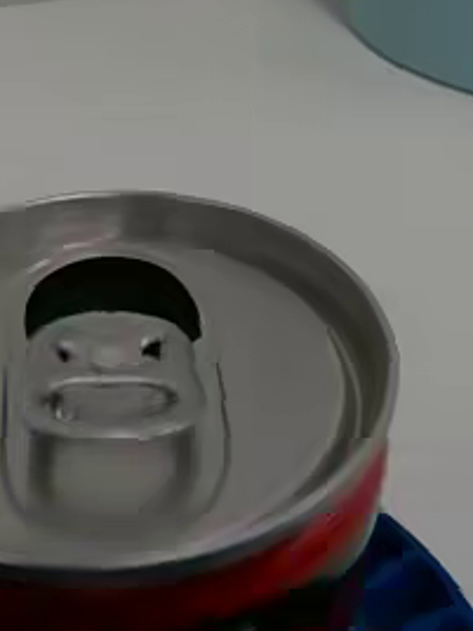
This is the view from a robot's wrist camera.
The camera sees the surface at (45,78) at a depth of 327 mm.
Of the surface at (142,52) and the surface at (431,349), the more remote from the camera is the surface at (142,52).
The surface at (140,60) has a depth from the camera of 342 mm.
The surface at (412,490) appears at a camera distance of 196 mm.
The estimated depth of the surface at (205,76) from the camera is 335 mm.
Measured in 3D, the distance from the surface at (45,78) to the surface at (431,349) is 178 mm.
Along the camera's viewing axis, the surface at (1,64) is 332 mm out.
